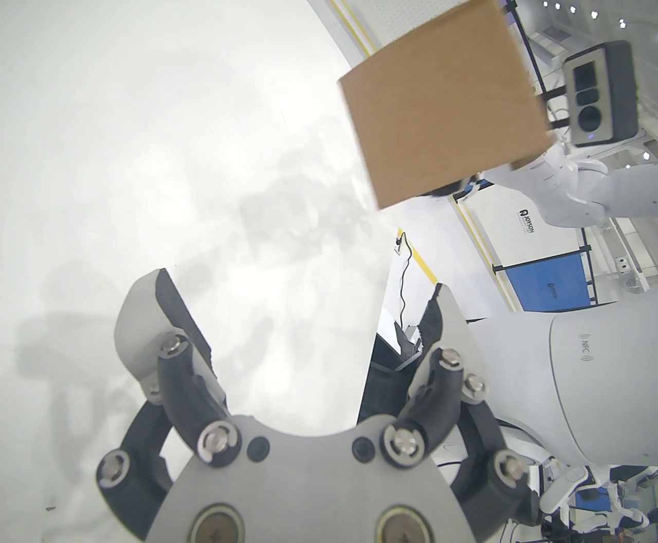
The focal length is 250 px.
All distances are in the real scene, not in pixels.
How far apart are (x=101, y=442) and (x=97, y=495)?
0.032 meters

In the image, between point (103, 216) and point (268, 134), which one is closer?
point (103, 216)

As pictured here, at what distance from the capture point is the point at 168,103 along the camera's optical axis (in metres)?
0.219

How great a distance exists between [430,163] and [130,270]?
20.7 centimetres

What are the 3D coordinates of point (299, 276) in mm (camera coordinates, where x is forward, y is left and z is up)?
(292, 18, -1)

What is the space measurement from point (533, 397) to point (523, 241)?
147.44 inches

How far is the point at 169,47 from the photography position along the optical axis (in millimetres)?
230

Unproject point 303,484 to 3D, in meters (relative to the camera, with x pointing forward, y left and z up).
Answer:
(0.050, 0.002, -0.044)

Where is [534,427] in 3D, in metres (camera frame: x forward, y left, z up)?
(0.308, -0.298, -0.205)

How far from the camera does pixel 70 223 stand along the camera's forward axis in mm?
154

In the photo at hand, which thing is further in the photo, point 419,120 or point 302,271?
point 302,271

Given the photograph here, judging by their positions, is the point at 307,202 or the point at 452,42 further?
the point at 307,202

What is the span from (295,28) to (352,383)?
59.4cm

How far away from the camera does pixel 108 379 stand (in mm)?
153

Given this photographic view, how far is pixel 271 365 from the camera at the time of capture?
0.791ft

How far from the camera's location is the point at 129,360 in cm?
7.8

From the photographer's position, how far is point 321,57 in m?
0.453

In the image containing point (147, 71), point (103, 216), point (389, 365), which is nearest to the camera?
point (103, 216)

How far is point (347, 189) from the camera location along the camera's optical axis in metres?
0.412

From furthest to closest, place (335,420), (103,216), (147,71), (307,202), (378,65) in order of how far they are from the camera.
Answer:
(307,202) > (335,420) > (147,71) > (103,216) > (378,65)

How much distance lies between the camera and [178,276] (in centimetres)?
19.7

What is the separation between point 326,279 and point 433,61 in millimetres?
244

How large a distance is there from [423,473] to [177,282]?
201 millimetres
